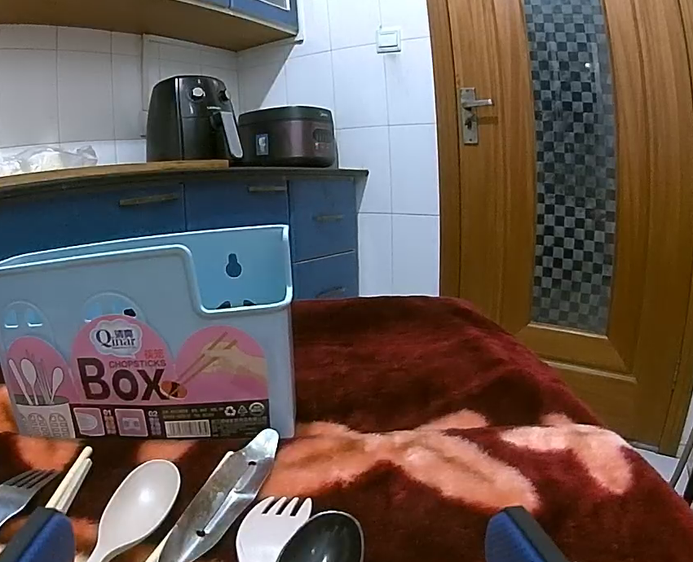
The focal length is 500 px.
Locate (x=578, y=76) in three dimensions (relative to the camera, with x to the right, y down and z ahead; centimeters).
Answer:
(68.7, -61.9, 127.4)

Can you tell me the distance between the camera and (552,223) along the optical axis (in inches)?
55.07

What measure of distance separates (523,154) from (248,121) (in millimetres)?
840

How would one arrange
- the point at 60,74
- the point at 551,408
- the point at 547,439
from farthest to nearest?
the point at 60,74, the point at 551,408, the point at 547,439

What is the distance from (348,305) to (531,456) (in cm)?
33.3

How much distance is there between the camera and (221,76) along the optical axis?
1.74 m

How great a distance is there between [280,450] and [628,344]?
1388 mm

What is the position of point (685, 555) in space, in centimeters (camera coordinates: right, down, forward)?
(14.5, 10.1, 14.7)

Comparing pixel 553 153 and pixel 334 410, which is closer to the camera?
pixel 334 410

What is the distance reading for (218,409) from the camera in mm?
262

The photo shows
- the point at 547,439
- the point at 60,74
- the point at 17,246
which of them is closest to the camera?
the point at 547,439

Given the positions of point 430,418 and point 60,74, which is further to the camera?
point 60,74

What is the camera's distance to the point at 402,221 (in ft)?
5.36

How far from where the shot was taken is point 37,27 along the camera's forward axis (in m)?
1.09

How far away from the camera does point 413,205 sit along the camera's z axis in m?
1.60

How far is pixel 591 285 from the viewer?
4.493 ft

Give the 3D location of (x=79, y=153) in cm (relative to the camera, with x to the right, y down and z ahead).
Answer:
(-62.0, -33.1, 105.2)

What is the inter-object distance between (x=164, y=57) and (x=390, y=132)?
0.80 meters

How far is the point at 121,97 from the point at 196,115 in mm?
340

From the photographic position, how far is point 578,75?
1.27 meters

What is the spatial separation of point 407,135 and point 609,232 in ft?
2.26

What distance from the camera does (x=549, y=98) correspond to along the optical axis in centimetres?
133.2

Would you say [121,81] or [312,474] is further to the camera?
[121,81]
